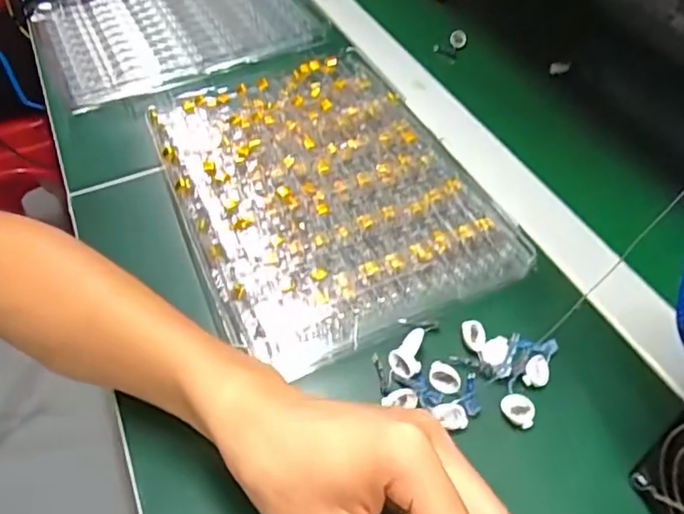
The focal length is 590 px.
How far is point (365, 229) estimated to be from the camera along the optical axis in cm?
40.0

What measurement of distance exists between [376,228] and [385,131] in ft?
0.331

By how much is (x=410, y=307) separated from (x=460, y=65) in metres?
0.340

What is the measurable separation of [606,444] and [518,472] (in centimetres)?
5.6

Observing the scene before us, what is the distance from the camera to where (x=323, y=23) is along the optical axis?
0.585 metres

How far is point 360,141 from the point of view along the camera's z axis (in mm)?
457

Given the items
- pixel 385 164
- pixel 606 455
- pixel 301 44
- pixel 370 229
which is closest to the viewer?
pixel 606 455

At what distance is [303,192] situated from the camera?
43.0 cm

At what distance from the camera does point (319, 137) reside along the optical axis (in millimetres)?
467

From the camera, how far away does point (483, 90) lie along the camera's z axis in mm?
619

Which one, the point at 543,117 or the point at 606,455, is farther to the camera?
the point at 543,117

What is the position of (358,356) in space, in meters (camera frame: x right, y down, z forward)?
(0.010, 0.060, 0.357)

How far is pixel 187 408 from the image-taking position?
0.916 feet

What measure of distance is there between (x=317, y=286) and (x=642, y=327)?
0.210 meters

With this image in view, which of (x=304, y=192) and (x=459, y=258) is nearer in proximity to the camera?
(x=459, y=258)

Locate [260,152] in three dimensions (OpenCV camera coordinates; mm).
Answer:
(-62, -79, 448)

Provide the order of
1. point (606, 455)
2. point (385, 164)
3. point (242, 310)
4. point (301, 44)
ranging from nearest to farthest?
point (606, 455), point (242, 310), point (385, 164), point (301, 44)

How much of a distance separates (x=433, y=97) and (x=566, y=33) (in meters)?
0.139

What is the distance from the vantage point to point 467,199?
40.9 centimetres

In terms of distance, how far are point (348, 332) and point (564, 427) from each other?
0.440 ft

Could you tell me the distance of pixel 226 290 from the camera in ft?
1.218

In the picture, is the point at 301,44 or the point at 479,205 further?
the point at 301,44

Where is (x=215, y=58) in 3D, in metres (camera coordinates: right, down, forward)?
(-0.122, -0.190, 0.565)
